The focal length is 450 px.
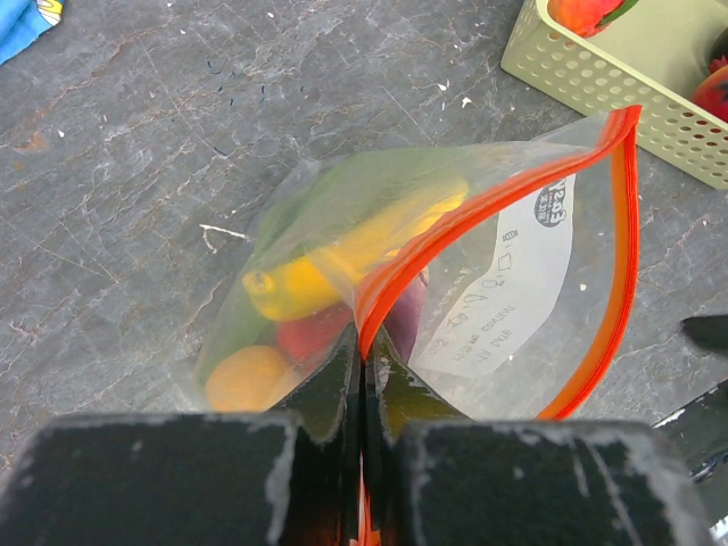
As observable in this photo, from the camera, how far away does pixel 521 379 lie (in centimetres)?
39.5

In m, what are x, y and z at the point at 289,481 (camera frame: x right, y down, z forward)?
(-0.006, 0.016, 0.034)

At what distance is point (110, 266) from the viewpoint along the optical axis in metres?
0.33

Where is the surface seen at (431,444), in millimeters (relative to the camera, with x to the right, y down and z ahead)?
(4, 12, 32)

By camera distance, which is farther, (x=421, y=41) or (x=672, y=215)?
(x=672, y=215)

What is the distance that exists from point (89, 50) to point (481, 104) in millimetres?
326

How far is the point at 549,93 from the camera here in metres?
0.41

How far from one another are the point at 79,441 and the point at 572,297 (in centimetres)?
43.1

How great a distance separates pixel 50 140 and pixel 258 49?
17.5cm

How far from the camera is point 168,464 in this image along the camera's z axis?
3.1 centimetres

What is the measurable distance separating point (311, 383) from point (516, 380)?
13.42 inches

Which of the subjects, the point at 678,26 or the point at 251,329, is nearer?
the point at 251,329

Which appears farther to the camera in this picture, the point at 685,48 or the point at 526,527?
the point at 685,48

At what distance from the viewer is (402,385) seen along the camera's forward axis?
0.09 metres

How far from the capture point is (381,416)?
0.246ft

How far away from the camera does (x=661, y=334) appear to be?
42.8 cm

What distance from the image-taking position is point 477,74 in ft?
1.33
